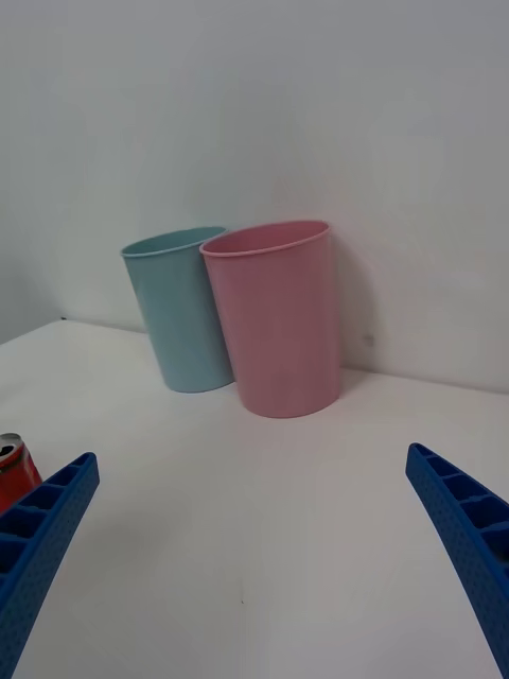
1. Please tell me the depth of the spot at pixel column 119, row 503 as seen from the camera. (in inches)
about 17.8 inches
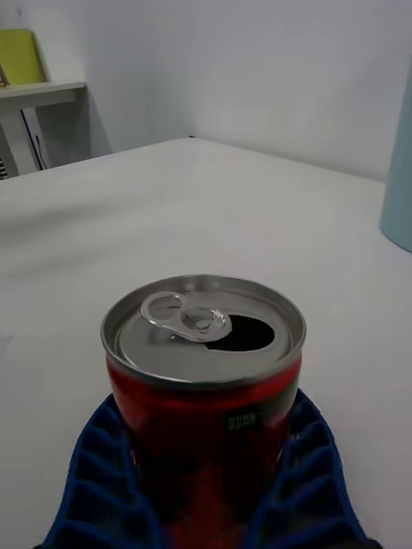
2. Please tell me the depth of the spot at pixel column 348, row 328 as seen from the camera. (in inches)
about 9.0 inches
